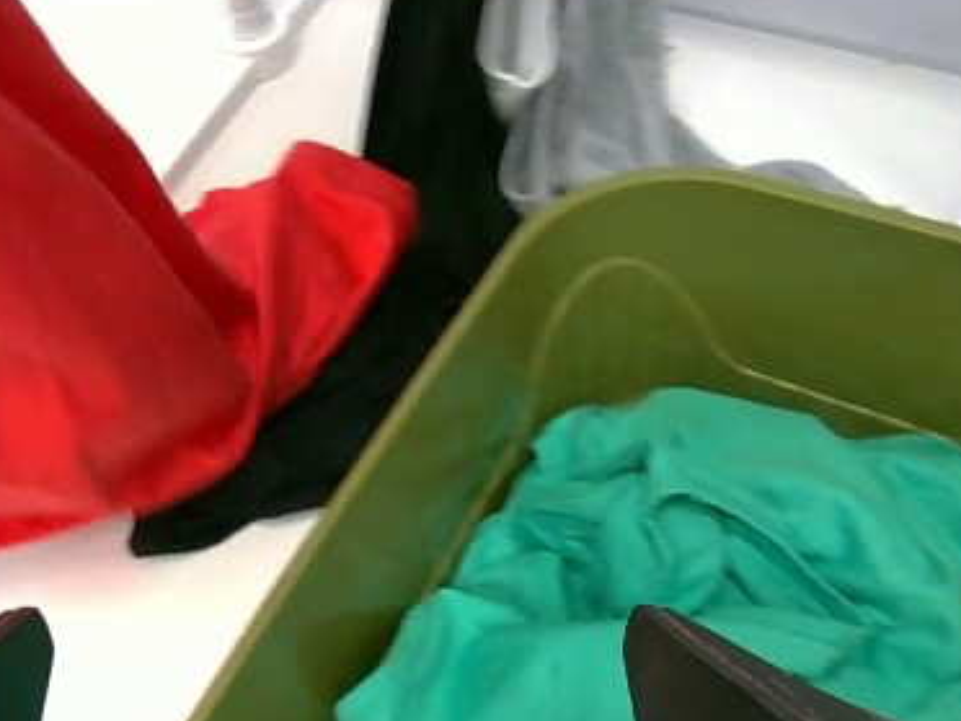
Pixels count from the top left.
> If this photo were cropped to just its right half, would most of the green cloth at pixel <874, 567> survive the crop?
(A) yes
(B) no
(A)
> Suppose the green cloth at pixel <874, 567> and a cup placed at the exact middle of the image trade positions. Which way does the green cloth at pixel <874, 567> travel, right or left?
(A) right
(B) left
(B)
